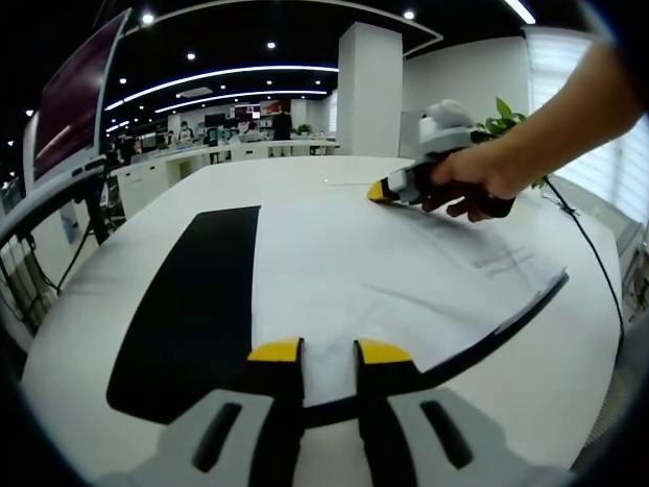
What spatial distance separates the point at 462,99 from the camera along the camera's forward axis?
205.5cm

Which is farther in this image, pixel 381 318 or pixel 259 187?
pixel 259 187

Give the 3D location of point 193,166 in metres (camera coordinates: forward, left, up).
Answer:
(2.696, 1.950, 1.135)

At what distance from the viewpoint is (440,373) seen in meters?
0.099

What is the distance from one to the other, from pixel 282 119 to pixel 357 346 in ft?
15.510

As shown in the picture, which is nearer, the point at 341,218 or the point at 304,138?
the point at 341,218

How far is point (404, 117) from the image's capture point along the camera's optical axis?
3.139 meters

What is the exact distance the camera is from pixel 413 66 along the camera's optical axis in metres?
2.738

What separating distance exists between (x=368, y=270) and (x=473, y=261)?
0.113 metres

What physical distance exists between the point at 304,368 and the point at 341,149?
10.253 ft

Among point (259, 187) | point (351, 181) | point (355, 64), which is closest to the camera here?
point (259, 187)

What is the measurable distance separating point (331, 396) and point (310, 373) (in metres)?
0.017

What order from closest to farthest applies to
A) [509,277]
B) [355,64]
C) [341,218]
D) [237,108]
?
[509,277]
[341,218]
[355,64]
[237,108]

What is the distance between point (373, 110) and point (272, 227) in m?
2.836

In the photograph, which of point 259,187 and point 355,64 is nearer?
point 259,187

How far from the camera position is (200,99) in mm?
4780

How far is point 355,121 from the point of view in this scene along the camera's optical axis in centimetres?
244.7

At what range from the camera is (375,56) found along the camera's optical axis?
2.031 meters

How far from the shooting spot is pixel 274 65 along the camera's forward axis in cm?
364.1

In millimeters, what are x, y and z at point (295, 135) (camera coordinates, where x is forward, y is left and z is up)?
(5012, 732, 2722)

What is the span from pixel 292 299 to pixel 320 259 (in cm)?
5.7

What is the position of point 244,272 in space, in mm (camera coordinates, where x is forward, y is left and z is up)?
(187, 72, -26)

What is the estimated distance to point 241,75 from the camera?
439.6 cm
